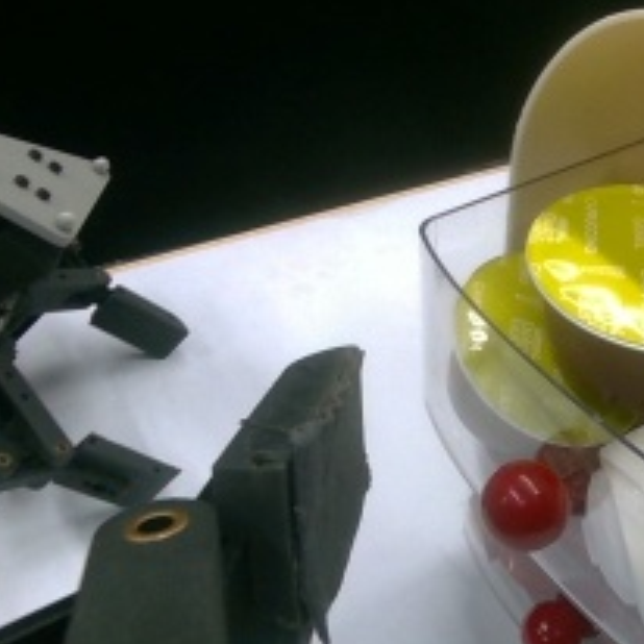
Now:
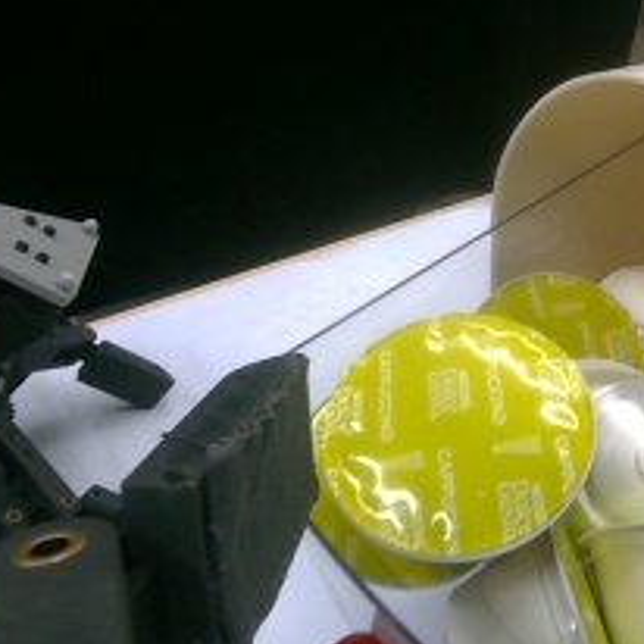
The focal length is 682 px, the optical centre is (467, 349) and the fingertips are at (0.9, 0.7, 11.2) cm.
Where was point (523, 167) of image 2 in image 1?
[551, 117]
